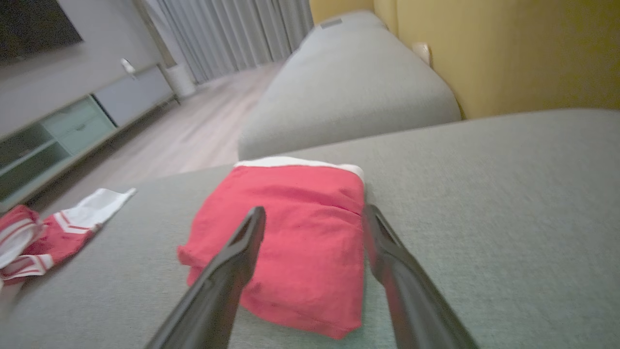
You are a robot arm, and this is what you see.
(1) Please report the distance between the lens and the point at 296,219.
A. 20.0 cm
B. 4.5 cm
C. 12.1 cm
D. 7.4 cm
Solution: A
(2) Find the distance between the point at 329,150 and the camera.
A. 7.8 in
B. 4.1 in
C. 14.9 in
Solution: C
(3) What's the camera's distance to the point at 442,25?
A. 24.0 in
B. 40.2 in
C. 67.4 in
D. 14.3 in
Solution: A
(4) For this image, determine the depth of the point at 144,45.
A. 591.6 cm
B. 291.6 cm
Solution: B
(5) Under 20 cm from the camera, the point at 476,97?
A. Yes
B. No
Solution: B
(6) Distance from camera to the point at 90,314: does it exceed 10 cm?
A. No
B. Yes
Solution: B
